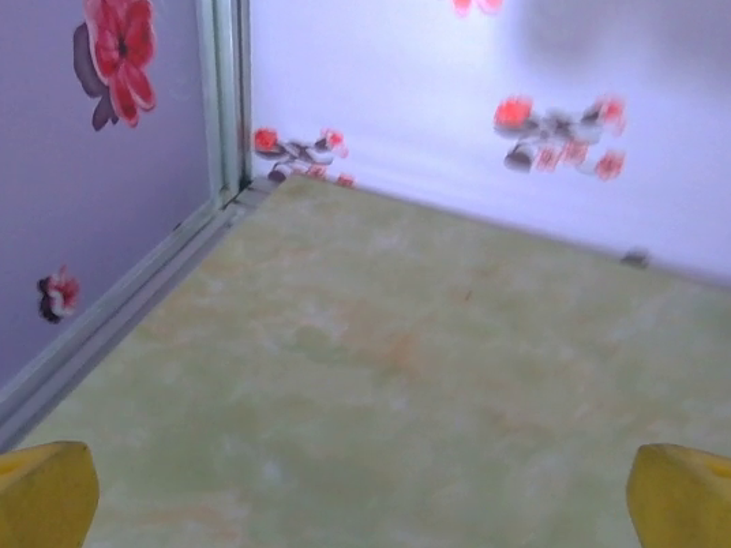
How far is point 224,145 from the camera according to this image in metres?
0.536

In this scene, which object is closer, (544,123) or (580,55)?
(580,55)

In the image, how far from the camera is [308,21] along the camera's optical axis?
18.42 inches

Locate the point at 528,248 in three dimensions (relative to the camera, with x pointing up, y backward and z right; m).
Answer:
(0.023, -0.490, 0.148)

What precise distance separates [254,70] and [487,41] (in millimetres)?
219

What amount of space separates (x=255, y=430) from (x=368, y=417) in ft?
0.221

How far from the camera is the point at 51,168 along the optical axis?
35.1 centimetres

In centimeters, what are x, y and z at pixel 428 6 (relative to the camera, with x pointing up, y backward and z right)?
(21.7, -43.2, 5.1)

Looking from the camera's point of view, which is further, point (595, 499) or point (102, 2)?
point (102, 2)

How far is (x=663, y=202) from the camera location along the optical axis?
1.519 ft

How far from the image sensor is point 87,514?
9.1 centimetres

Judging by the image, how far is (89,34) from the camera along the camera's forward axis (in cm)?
35.1

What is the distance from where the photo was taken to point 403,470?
29.9cm

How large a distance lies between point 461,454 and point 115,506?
187 millimetres

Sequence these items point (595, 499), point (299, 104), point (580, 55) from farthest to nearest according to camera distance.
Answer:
point (299, 104) > point (580, 55) > point (595, 499)

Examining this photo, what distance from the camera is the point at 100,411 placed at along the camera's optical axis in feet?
1.002

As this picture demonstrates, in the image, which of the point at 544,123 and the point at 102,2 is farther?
the point at 544,123

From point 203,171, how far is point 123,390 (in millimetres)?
282

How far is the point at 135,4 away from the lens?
38.4 cm

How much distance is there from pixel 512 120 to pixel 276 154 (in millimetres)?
238

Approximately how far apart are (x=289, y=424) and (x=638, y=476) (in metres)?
0.245

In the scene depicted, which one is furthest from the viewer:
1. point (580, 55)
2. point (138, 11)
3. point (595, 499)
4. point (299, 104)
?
point (299, 104)

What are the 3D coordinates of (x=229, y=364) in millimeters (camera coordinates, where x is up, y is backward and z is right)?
(-58, -344, -88)
